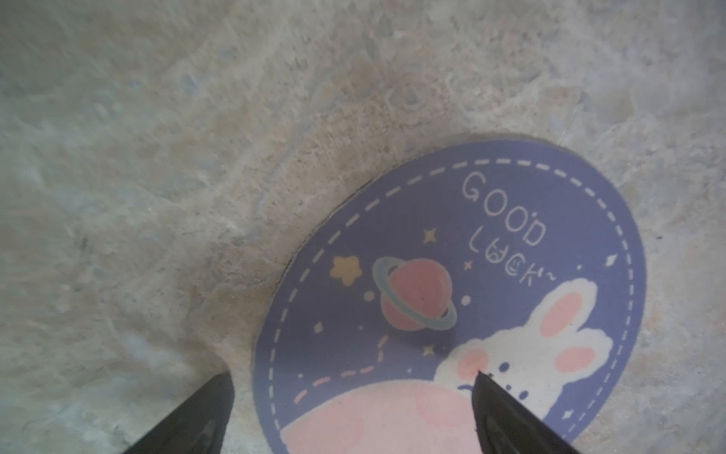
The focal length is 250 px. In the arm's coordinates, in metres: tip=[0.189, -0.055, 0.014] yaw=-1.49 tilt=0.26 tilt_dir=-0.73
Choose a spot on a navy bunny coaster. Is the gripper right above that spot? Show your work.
Navy bunny coaster: at (477, 265)
Where the gripper would land: (353, 366)
Gap right in the picture ≈ 0.047 m
Gap up in the picture ≈ 0.037 m
Picture right, in the arm's axes = (cos(yaw), sin(yaw)) = (cos(-1.49), sin(-1.49)) = (0.081, -0.997)
Picture up, in the arm's axes = (-sin(yaw), cos(yaw)) = (0.997, 0.081)
Move = gap right · picture right + gap up · picture up = 0.047 · (0.081, -0.997) + 0.037 · (0.997, 0.081) = (0.041, -0.044) m
Goal = tip + move = (0.189, -0.055) + (0.041, -0.044) = (0.230, -0.099) m
Distance to move = √(0.041² + (-0.044)²) = 0.060 m
Lined up (within 0.02 m)? 0.060 ≥ 0.02, so no
